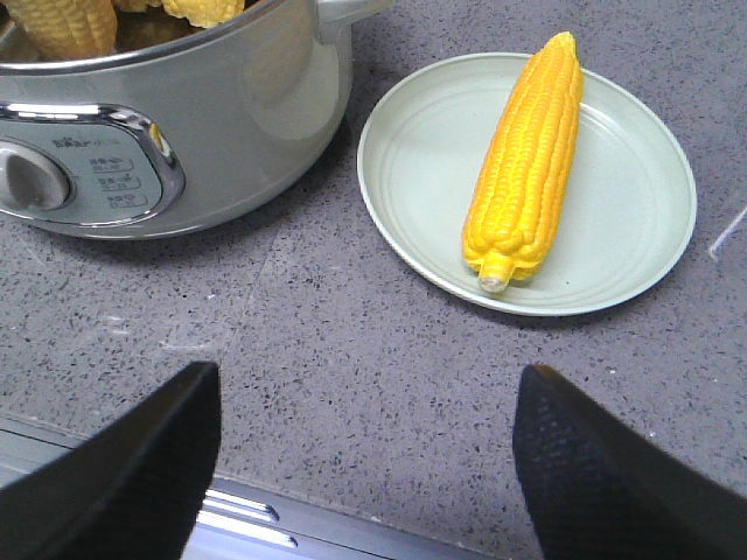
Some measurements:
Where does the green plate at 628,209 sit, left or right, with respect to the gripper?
right
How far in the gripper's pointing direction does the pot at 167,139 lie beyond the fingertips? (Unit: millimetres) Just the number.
161
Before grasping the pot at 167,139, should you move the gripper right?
no
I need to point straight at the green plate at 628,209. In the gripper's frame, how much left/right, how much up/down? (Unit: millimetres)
right: 156, then down: 26
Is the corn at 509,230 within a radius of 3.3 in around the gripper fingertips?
no
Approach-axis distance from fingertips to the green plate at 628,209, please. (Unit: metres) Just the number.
0.238
